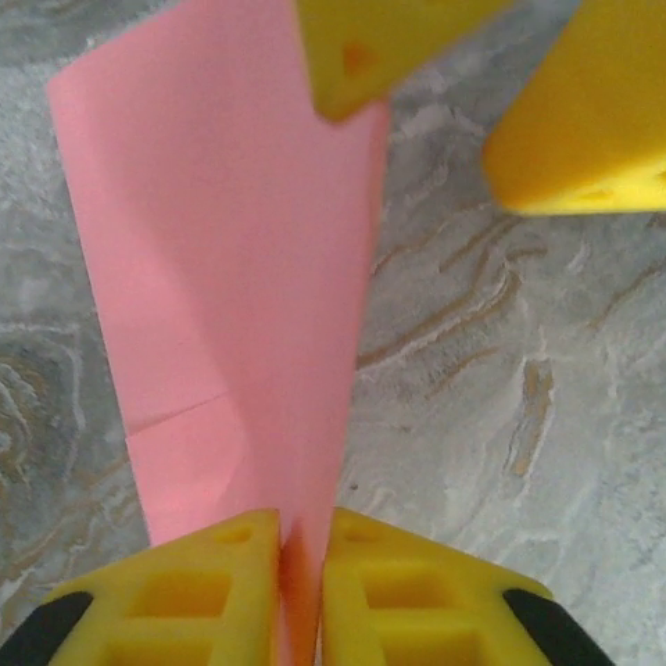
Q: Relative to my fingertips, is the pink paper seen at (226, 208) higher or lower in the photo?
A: Higher.
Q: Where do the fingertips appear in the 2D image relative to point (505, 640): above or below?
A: Above.
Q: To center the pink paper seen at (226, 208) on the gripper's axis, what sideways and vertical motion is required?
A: 0.017 meters left, 0.042 meters up.
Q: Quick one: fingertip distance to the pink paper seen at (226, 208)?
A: ~0.077 meters.
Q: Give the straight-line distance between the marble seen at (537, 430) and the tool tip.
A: ~0.053 meters.
